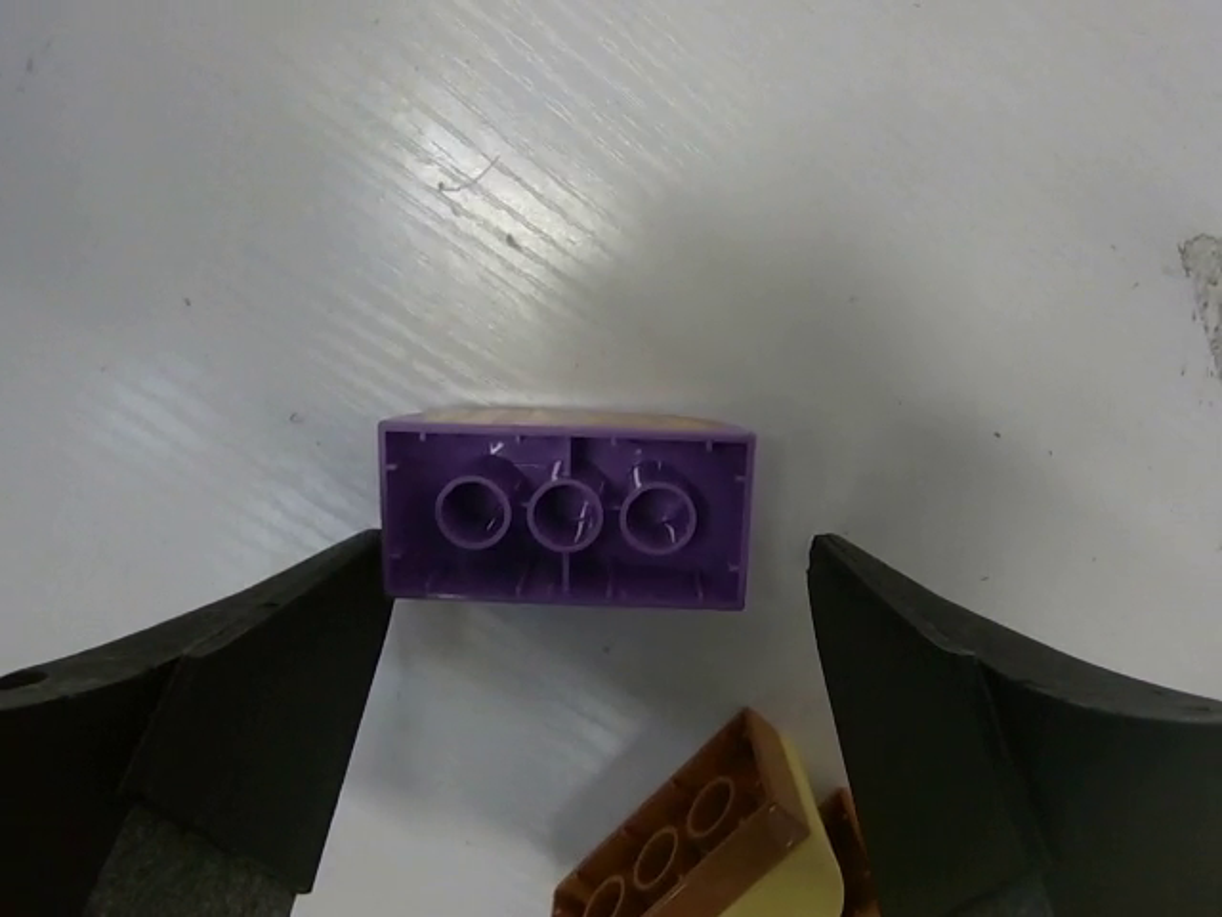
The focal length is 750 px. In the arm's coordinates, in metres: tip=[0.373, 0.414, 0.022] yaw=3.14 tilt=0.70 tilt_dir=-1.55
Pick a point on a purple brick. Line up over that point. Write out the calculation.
Purple brick: at (568, 512)
Going straight down, the gripper lands at: (598, 549)
Offset right in the picture ≈ -0.004 m
Offset up in the picture ≈ 0.011 m
Picture right, in the arm's axes = (cos(yaw), sin(yaw)) = (cos(3.14), sin(3.14)) = (-1.000, 0.002)
Picture up, in the arm's axes = (-sin(yaw), cos(yaw)) = (-0.002, -1.000)
Move = offset right × picture right + offset up × picture up = -0.004 × (-1.000, 0.002) + 0.011 × (-0.002, -1.000) = (0.004, -0.011) m
New position = tip + move = (0.373, 0.414) + (0.004, -0.011) = (0.377, 0.403) m
Length of the move = √(0.004² + (-0.011)²) = 0.012 m
Lined up already (within 0.02 m)? 0.012 < 0.02, so yes
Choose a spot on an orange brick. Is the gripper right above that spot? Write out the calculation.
Orange brick: at (697, 843)
Going straight down, the gripper lands at: (598, 549)
Offset right in the picture ≈ 0.019 m
Offset up in the picture ≈ -0.055 m
Picture right, in the arm's axes = (cos(yaw), sin(yaw)) = (cos(3.14), sin(3.14)) = (-1.000, 0.002)
Picture up, in the arm's axes = (-sin(yaw), cos(yaw)) = (-0.002, -1.000)
Move = offset right × picture right + offset up × picture up = 0.019 × (-1.000, 0.002) + (-0.055) × (-0.002, -1.000) = (-0.019, 0.055) m
New position = tip + move = (0.373, 0.414) + (-0.019, 0.055) = (0.354, 0.469) m
Length of the move = √((-0.019)² + 0.055²) = 0.058 m
Lined up (within 0.02 m)? 0.058 ≥ 0.02, so no
